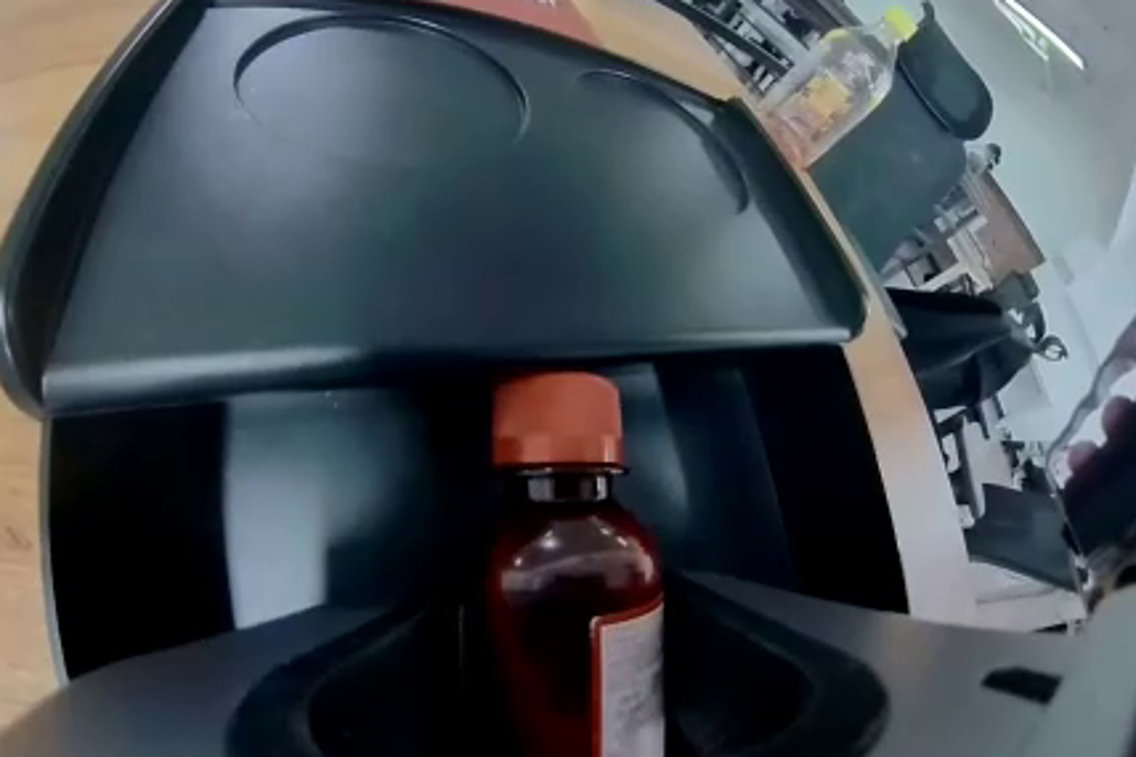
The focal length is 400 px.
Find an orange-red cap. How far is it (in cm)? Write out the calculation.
Position in the image: (558, 420)
Edge pixels: (492, 422), (619, 422)
Size in pixels = 619 - 492 = 127 px
Actual size ≈ 2.7 cm
Distance = focal length · actual size / size in pixels = 400 · 2.7 / 127 = 8.5 cm
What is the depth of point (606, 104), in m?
0.132
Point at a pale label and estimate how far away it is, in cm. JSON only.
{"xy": [630, 713], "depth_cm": 6.6}
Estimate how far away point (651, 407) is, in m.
0.163
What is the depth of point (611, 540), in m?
0.076
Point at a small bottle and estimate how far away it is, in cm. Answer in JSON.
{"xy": [574, 646], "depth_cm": 6.7}
